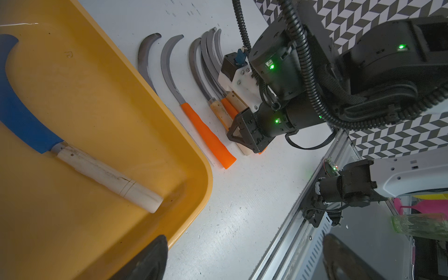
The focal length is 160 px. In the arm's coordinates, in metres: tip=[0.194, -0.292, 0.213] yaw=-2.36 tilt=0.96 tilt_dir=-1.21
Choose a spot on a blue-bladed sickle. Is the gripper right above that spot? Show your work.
Blue-bladed sickle: pixel (97, 170)
Going straight down, the gripper lands at: (185, 224)
Offset right in the picture ≈ -0.103 m
Offset up in the picture ≈ 0.057 m
Picture right, in the arm's axes = (cos(yaw), sin(yaw)) = (cos(-2.36), sin(-2.36)) = (-0.710, -0.704)
Picture up, in the arm's axes = (-sin(yaw), cos(yaw)) = (0.704, -0.710)
Move = offset right · picture right + offset up · picture up = -0.103 · (-0.710, -0.704) + 0.057 · (0.704, -0.710) = (0.113, 0.032) m
Goal = tip + move = (0.194, -0.292) + (0.113, 0.032) = (0.307, -0.260) m
Distance to move = √(0.113² + 0.032²) = 0.117 m
Lined up (within 0.02 m)? 0.117 ≥ 0.02, so no
